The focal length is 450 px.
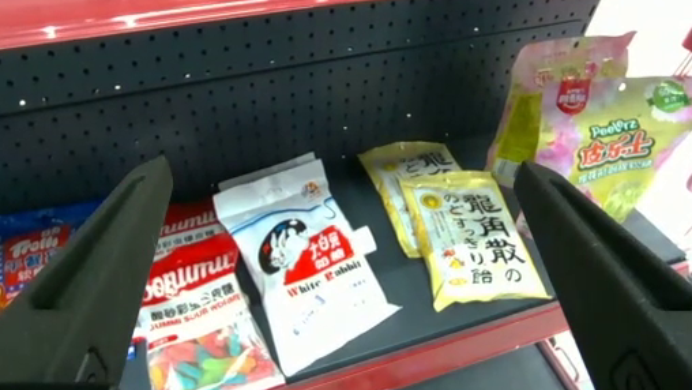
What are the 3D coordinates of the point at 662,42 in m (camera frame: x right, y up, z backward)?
(0.402, 0.194, -0.597)

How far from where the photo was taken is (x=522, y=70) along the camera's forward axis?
52.2 cm

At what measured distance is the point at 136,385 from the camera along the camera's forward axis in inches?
16.53

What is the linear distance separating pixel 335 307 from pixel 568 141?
0.309 meters

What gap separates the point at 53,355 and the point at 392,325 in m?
0.448

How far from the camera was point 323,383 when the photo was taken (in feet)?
1.478

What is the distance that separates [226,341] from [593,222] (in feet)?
1.325

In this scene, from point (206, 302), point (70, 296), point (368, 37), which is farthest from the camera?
point (368, 37)

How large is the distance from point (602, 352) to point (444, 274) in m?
0.428

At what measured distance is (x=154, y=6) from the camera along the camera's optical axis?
0.140 m

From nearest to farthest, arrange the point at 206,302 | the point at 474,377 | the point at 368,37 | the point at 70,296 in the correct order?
the point at 70,296 → the point at 206,302 → the point at 368,37 → the point at 474,377

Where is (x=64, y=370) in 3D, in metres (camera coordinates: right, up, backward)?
(-0.044, -0.027, -0.066)

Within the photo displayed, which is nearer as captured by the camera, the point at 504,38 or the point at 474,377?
the point at 504,38

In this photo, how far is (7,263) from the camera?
1.527 feet

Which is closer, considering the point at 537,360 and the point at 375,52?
the point at 375,52

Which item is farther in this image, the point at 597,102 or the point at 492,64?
the point at 492,64

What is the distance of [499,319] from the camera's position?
0.507 m

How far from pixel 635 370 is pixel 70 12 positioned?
0.169 meters

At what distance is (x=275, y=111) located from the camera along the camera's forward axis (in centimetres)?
56.7

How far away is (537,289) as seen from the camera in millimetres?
523

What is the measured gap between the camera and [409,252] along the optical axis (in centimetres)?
55.0

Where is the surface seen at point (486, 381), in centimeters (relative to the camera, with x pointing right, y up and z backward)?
(26.0, -34.6, -84.7)

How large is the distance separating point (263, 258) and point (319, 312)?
0.276 ft
